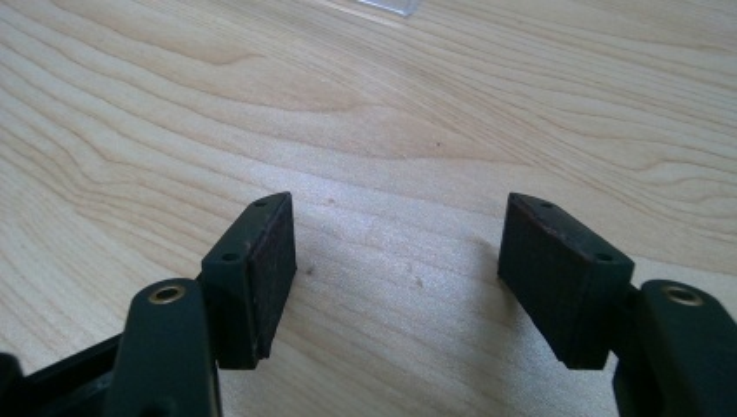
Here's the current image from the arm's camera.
Question: Which of the two, the point at (338, 369) or the point at (539, 39), is further from the camera?
Answer: In terms of distance to the camera, between the point at (338, 369) and the point at (539, 39) the larger belongs to the point at (539, 39).

Question: What is the depth value of the point at (504, 374)?
Answer: From where the picture was taken, the point at (504, 374) is about 93 millimeters away.

Question: Which is further off, the point at (574, 54) or the point at (491, 162)?
Answer: Between the point at (574, 54) and the point at (491, 162), the object deeper in the scene is the point at (574, 54).

